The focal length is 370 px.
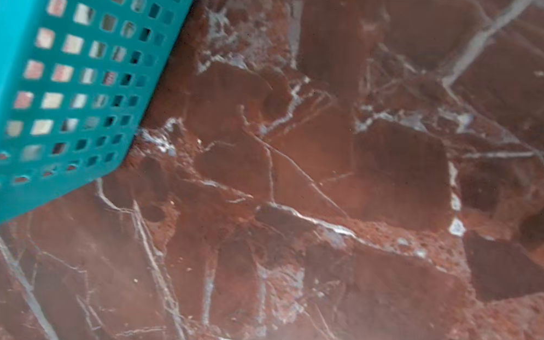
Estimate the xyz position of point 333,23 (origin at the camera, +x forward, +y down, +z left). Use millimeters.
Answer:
(173, -64, -28)

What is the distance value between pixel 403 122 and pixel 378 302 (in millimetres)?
73

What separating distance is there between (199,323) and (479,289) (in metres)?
0.132

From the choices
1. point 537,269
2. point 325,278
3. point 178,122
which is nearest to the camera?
point 537,269

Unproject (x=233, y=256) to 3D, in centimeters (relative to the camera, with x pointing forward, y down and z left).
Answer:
(18.9, 4.1, 2.0)

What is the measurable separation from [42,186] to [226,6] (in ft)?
0.396

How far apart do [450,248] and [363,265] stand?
3.6cm

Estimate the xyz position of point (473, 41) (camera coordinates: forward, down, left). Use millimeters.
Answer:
(153, -48, -81)

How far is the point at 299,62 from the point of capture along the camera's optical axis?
0.179m

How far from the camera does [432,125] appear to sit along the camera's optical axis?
0.517 ft

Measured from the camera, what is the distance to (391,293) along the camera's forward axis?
16.2 centimetres

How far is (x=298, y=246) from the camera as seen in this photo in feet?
0.580

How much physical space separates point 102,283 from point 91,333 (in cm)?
3.1

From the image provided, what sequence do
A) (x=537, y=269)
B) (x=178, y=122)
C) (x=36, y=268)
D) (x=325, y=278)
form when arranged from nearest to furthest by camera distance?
1. (x=537, y=269)
2. (x=325, y=278)
3. (x=178, y=122)
4. (x=36, y=268)

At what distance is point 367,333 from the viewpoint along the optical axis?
16.5 cm

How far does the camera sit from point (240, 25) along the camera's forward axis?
190 mm

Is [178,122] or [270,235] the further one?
[178,122]

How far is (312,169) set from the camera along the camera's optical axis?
175mm

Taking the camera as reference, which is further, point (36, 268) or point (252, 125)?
point (36, 268)

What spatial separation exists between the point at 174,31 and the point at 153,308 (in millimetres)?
141

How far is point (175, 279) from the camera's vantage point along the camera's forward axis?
20.1 centimetres

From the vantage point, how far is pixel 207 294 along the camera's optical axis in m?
0.194

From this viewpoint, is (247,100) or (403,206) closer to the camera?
(403,206)
